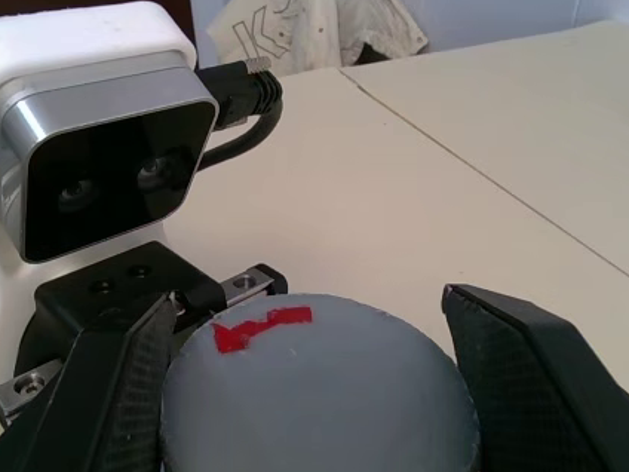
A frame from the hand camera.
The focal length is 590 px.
Range to pixel <217, 324>? No need to be exact.

~10 centimetres.

Is the grey ribbed lid @ <312, 400> less than 7 centimetres away from where the picture was taken?

No.

Based on this photo, what's the distance between pixel <0, 325> and pixel <456, 296>? No need to be exact.

~11 centimetres.

How do pixel <0, 325> and pixel <579, 248> compare, which is closer to the camera?

Pixel <0, 325>.

Check if pixel <172, 39> is closer to camera than pixel <562, 208>.

Yes.

Estimate depth: pixel <163, 324>. No need to be exact.

~10 centimetres.

How far does pixel <456, 296> lie from the point of view of this shot? No need to be exact.

~10 centimetres.

